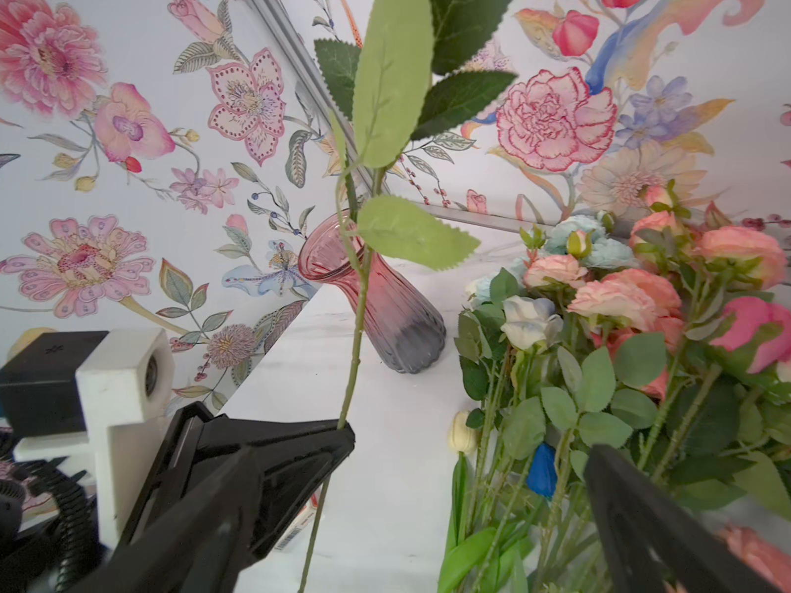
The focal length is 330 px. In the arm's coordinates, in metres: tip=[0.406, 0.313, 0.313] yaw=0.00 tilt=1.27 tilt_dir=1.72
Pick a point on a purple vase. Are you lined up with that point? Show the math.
Purple vase: pixel (403, 319)
Where the gripper would land if lowered vertically: (559, 578)
Offset right in the image ≈ -0.113 m
Offset up in the image ≈ 0.227 m
Image right, in the arm's axes = (cos(yaw), sin(yaw)) = (cos(0.00), sin(0.00)) = (1.000, 0.000)
Image up, in the arm's axes = (-sin(yaw), cos(yaw)) = (0.000, 1.000)
Move = offset right · image right + offset up · image up = -0.113 · (1.000, 0.000) + 0.227 · (0.000, 1.000) = (-0.113, 0.227) m
Goal = tip + move = (0.406, 0.313) + (-0.113, 0.227) = (0.293, 0.540) m
Length of the move = √((-0.113)² + 0.227²) = 0.254 m
Lined up (within 0.02 m)? 0.254 ≥ 0.02, so no
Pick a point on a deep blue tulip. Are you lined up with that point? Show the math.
Deep blue tulip: pixel (542, 478)
Where the gripper would land if lowered vertically: (559, 578)
Offset right in the image ≈ 0.005 m (measured in the arm's xy plane; from this camera angle, the point appears left of the landing spot)
Offset up in the image ≈ 0.065 m
Image right, in the arm's axes = (cos(yaw), sin(yaw)) = (cos(0.00), sin(0.00)) = (1.000, 0.000)
Image up, in the arm's axes = (-sin(yaw), cos(yaw)) = (0.000, 1.000)
Move = offset right · image right + offset up · image up = 0.005 · (1.000, 0.000) + 0.065 · (0.000, 1.000) = (0.005, 0.065) m
Goal = tip + move = (0.406, 0.313) + (0.005, 0.065) = (0.411, 0.378) m
Length of the move = √(0.005² + 0.065²) = 0.065 m
Lined up (within 0.02 m)? 0.065 ≥ 0.02, so no
